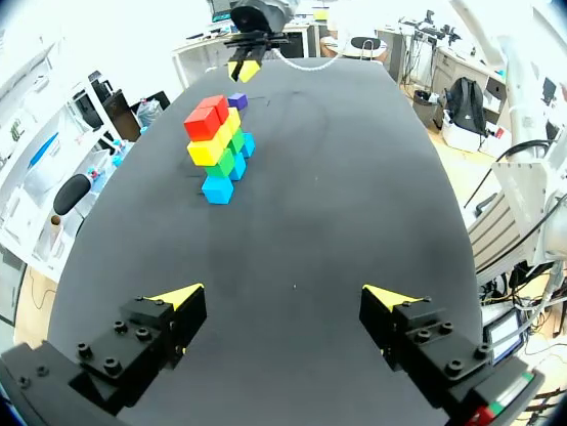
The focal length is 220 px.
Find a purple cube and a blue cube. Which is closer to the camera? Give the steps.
Purple cube: pixel (238, 99), depth ≈ 42.9 cm
Blue cube: pixel (216, 188), depth ≈ 27.1 cm
Compare the depths: 27.1 < 42.9
Answer: blue cube
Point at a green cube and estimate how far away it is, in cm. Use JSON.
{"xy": [223, 168], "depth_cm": 26.9}
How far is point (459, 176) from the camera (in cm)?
120.8
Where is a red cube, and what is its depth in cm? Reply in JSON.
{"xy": [203, 123], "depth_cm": 21.7}
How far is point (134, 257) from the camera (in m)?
0.256
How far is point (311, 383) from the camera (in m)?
0.154
